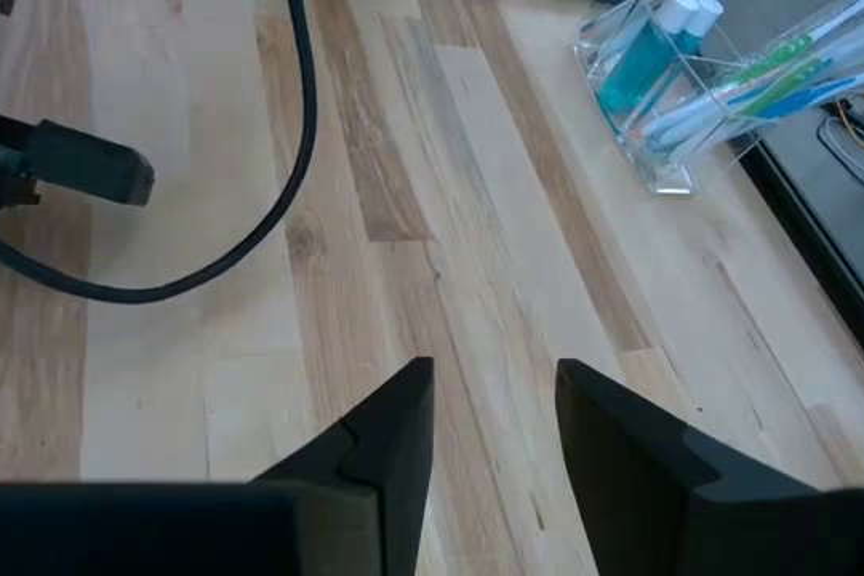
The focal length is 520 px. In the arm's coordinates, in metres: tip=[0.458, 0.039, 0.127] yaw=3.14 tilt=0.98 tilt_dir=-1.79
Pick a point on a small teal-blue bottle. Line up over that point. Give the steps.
Small teal-blue bottle: at (650, 55)
Where the gripper would land: (372, 506)
Offset right in the picture ≈ 0.170 m
Offset up in the picture ≈ 0.316 m
Picture right, in the arm's axes = (cos(yaw), sin(yaw)) = (cos(3.14), sin(3.14)) = (-1.000, 0.002)
Picture up, in the arm's axes = (-sin(yaw), cos(yaw)) = (-0.002, -1.000)
Move = offset right × picture right + offset up × picture up = 0.170 × (-1.000, 0.002) + 0.316 × (-0.002, -1.000) = (-0.171, -0.316) m
Target = tip + move = (0.458, 0.039) + (-0.171, -0.316) = (0.287, -0.277) m
Length of the move = √((-0.171)² + (-0.316)²) = 0.359 m
Lined up already (within 0.02 m)? 0.359 ≥ 0.02, so no
